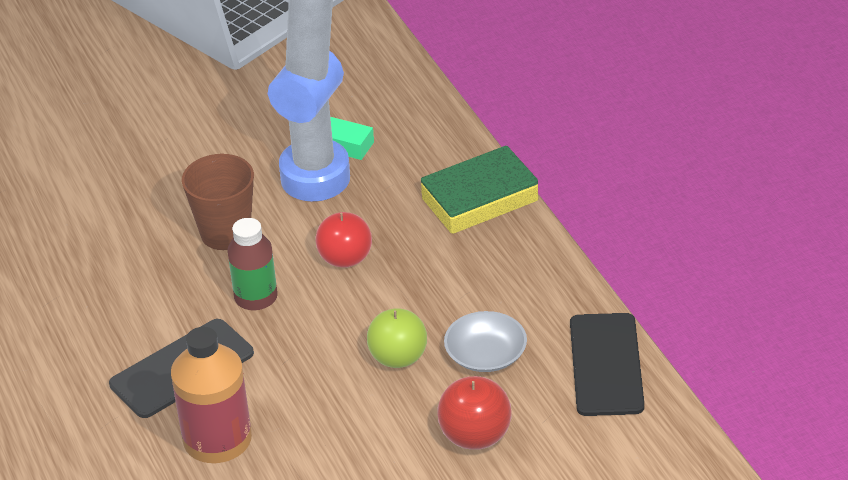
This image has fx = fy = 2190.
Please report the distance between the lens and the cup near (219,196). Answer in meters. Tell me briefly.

The camera is 2.44 metres from the cup near (219,196).

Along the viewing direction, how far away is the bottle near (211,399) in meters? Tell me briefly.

The depth is 2.12 metres.

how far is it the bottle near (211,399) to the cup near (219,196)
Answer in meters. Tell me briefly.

They're about 0.38 metres apart.

